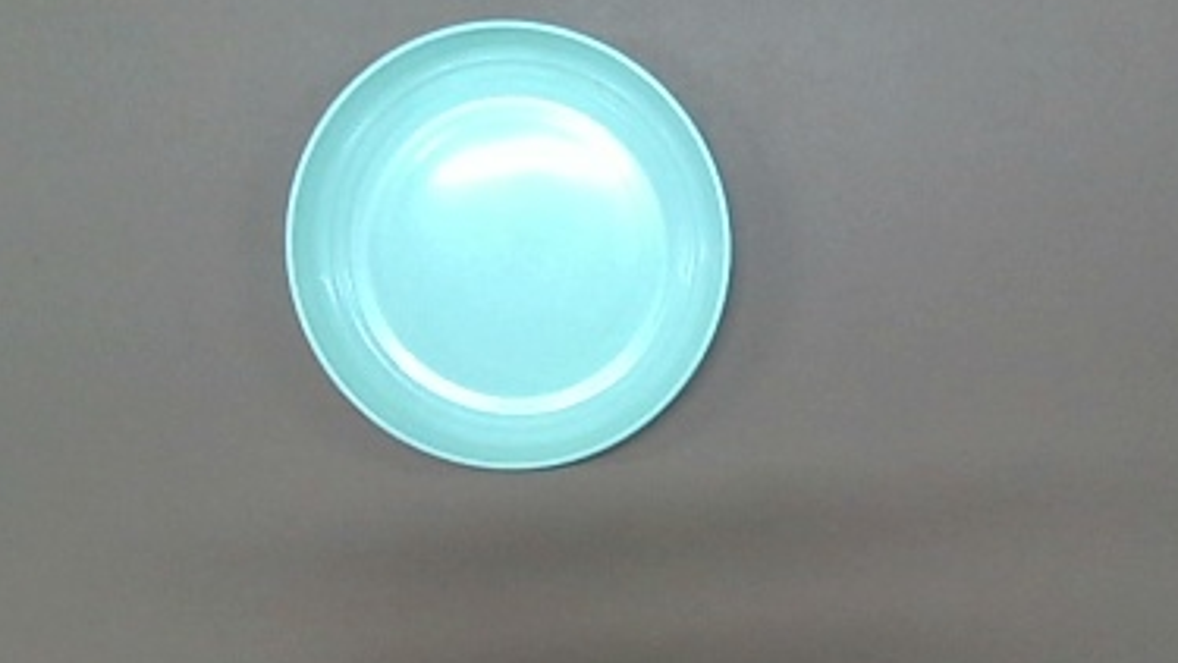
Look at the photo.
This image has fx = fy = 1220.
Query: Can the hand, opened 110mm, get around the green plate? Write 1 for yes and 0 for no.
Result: 0
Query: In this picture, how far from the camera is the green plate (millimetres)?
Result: 557
